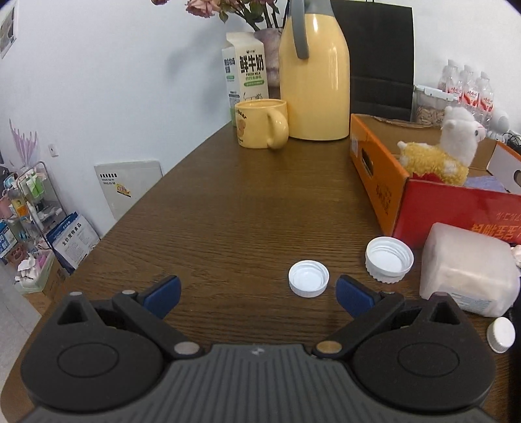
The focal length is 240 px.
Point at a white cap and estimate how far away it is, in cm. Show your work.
Location: (308, 276)
Endpoints: (288, 278), (328, 278)
Size in the image = 328 - 288 = 40 px
Physical size ~ 3.0 cm
Depth = focal length * physical size / size in the image = 240 * 3.0 / 40 = 18.0 cm
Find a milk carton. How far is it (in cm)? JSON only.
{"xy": [243, 53], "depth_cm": 42.6}
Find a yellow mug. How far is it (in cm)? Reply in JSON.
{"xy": [261, 121], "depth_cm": 38.3}
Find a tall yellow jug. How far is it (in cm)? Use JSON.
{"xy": [313, 53], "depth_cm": 33.8}
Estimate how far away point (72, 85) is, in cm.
71.8
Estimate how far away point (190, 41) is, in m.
0.574
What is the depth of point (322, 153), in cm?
38.6
